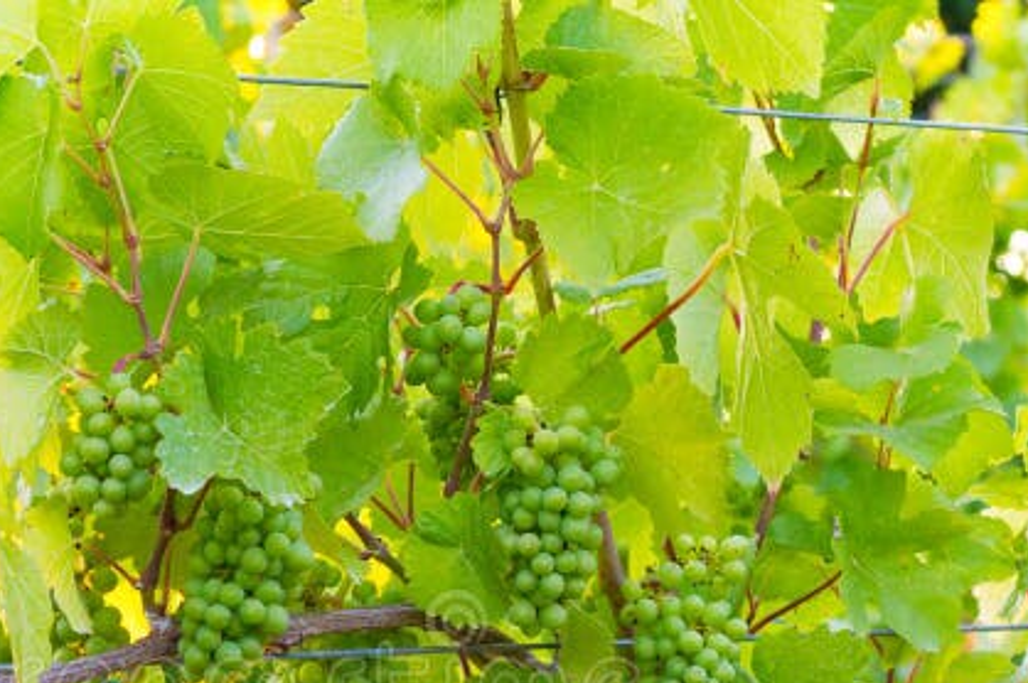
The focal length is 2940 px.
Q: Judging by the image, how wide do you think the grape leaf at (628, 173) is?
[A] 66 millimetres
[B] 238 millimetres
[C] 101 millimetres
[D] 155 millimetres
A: [C]
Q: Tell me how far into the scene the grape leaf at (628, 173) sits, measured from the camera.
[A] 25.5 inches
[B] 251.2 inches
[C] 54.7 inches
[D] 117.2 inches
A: [C]
